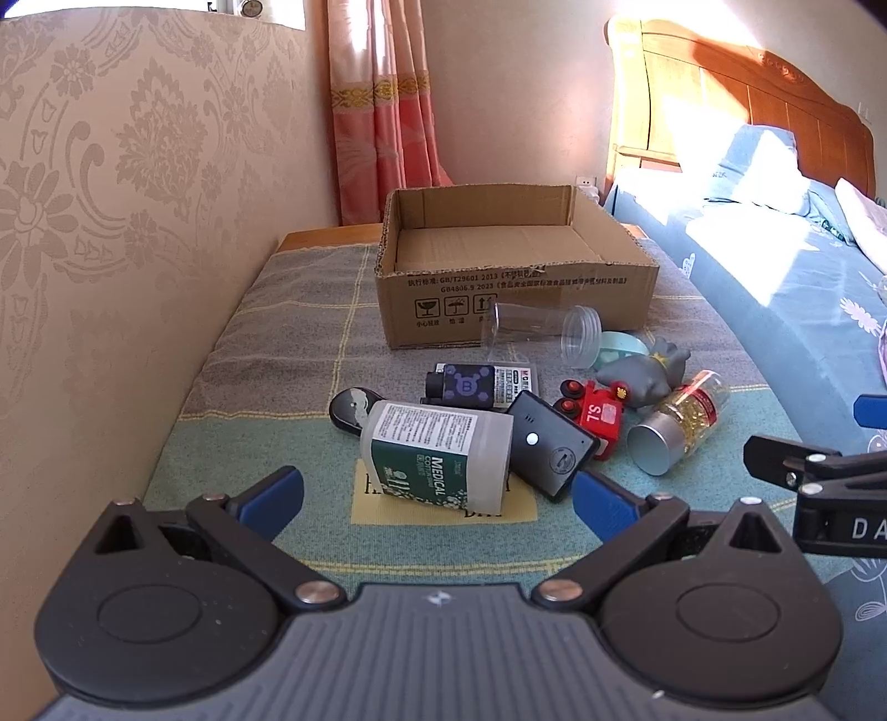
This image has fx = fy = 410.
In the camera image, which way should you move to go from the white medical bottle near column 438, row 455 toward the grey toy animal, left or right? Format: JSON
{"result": "right"}
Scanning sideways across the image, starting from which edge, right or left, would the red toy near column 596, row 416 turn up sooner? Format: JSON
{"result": "right"}
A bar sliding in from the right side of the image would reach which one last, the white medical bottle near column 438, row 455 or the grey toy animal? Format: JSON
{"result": "the white medical bottle"}
